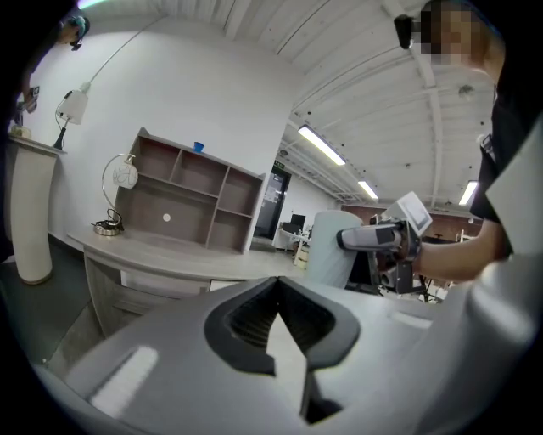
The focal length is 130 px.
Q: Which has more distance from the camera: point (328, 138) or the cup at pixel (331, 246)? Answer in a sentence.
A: Of the cup at pixel (331, 246) and point (328, 138), the one sitting further away is point (328, 138).
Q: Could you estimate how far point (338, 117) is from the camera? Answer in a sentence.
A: In this image, the depth of point (338, 117) is roughly 1.63 m.
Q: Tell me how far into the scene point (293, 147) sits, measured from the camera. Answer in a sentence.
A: From where the picture was taken, point (293, 147) is about 2.73 m away.
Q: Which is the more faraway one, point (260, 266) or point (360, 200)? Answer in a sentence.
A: Comparing how far point (260, 266) and point (360, 200) are from the camera, the farther is point (360, 200).
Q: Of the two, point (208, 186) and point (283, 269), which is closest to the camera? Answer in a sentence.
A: Of point (208, 186) and point (283, 269), the camera is closer to point (208, 186).
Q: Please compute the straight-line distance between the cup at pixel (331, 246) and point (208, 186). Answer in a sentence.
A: The Euclidean distance from the cup at pixel (331, 246) to point (208, 186) measures 0.89 m.
